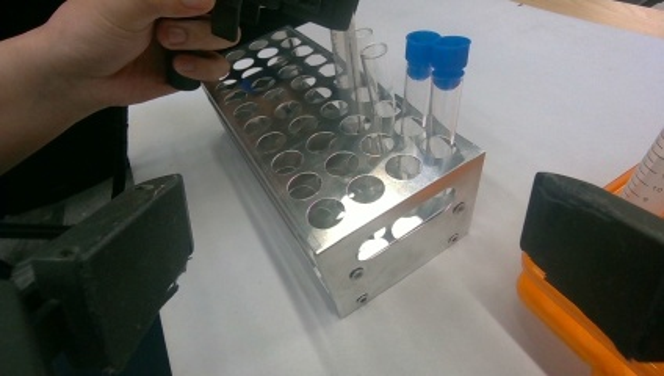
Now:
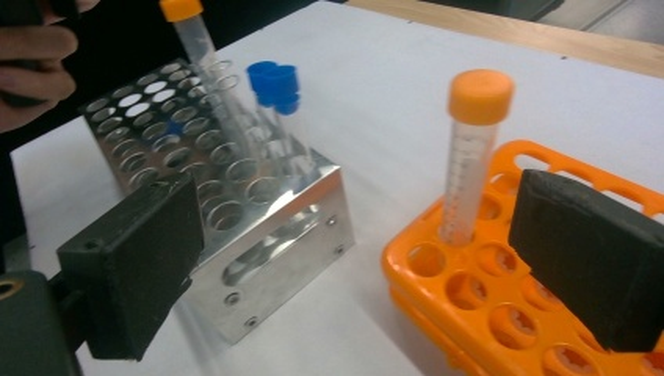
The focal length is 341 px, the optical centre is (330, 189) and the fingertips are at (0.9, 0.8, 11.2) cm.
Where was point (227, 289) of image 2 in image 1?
[357, 263]
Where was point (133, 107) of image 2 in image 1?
[248, 70]
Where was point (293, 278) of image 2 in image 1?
[409, 260]
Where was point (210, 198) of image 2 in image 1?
[345, 169]
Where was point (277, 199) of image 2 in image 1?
[419, 178]
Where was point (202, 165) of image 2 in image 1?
[332, 134]
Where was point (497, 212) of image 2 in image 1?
out of view
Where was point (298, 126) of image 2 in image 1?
[456, 102]
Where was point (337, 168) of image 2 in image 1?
[482, 152]
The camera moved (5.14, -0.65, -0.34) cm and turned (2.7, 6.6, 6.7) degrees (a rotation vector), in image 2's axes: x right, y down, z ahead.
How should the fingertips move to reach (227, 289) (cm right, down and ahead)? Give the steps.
Match in image 1: (357, 263)
Lens distortion: small
Without the rotation = (357, 263) rotated by (-2.7, -6.6, -6.7) degrees = (327, 278)
Disparity in x = 327 - 227 = 100 px
Pixels from centre = 327 - 330 = -3 px
Depth = (focal length * move right - pixels from centre * move ahead) / disparity = (341 * 5.14 - (-3) * (-0.34)) / 100 = (1752.74 - 1.02) / 100 = 1751.72 / 100 = 17.5 cm
Right of the camera = (x - centre x) * depth / focal length = (227 - 330) * 17.5 / 341 = -5.3 cm
Down from the camera = (y - centre y) * depth / focal length = (289 - 189) * 17.5 / 341 = 5.1 cm
Offset = (right, down, depth) - fingertips = (-5.3, 5.1, 17.5) - (0.9, 0.8, 11.2) = (-6.2, 4.3, 6.3) cm
Between the fingers? no
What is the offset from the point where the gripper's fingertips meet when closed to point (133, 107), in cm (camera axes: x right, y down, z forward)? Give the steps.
Match in image 1: (248, 70)
Lens distortion: small
Without the rotation = (248, 70) rotated by (-2.7, -6.6, -6.7) degrees = (194, 97)
Disparity in x = 194 - 133 = 61 px
Pixels from centre = 194 - 330 = -136 px
Depth = (focal length * move right - pixels from centre * move ahead) / disparity = (341 * 5.14 - (-136) * (-0.34)) / 61 = (1752.74 - 46.24) / 61 = 1706.5 / 61 = 28.0 cm
Right of the camera ≈ -16.4 cm
Down from the camera ≈ -6.7 cm
Offset = (right, down, depth) - fingertips = (-16.4, -6.7, 28.0) - (0.9, 0.8, 11.2) = (-17.3, -7.5, 16.8) cm
Between the fingers? no
